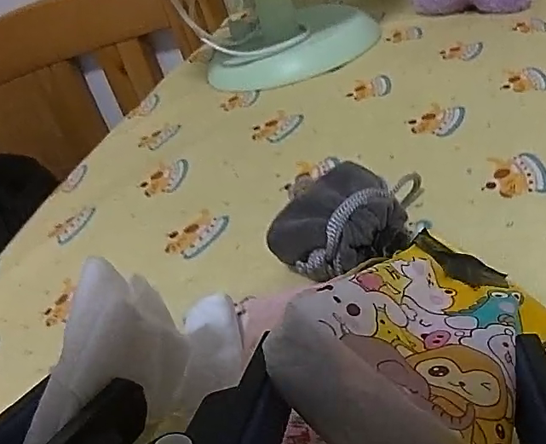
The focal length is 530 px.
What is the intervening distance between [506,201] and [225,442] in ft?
0.67

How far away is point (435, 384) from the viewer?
9.8 centimetres

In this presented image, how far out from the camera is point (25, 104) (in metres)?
0.89

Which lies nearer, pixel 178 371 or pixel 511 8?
pixel 178 371

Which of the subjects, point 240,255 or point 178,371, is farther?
point 240,255

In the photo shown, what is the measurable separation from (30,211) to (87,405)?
2.391 ft

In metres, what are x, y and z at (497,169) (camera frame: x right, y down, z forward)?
(0.117, -0.028, 0.259)

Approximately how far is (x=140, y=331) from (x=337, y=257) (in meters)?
0.09

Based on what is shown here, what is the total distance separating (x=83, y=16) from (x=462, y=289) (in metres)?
0.76

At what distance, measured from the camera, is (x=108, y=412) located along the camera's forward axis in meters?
0.13

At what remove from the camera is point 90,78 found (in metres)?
0.82

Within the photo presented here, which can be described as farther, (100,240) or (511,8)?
(511,8)

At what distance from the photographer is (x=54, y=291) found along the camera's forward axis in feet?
1.01

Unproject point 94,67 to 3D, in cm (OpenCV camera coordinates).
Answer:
(-30.2, -24.3, 80.2)

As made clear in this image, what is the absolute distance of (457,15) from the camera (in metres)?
0.46

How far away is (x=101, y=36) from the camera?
2.416ft

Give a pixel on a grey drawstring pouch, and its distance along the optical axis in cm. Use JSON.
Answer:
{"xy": [337, 223], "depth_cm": 20.7}

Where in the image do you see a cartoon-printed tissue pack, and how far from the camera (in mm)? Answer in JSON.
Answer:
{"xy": [413, 368], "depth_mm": 100}

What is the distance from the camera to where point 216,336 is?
0.18 metres
